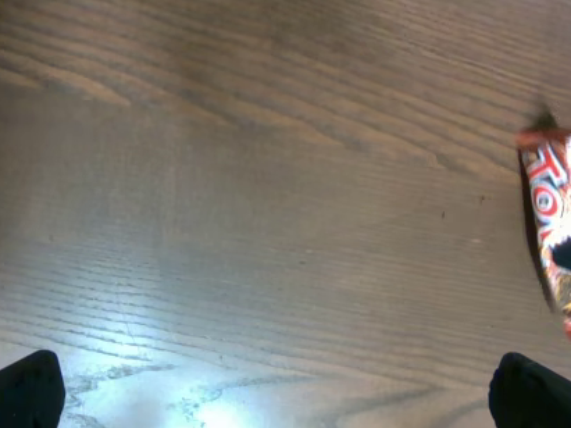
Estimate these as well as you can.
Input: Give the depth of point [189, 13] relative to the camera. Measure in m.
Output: 0.32 m.
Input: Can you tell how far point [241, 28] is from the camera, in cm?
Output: 33 cm.
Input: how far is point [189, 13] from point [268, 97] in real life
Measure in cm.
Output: 8 cm.
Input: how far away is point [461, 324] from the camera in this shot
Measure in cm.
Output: 39 cm.
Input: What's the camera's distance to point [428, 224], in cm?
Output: 38 cm.
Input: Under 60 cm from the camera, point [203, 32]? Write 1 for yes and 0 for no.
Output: 1
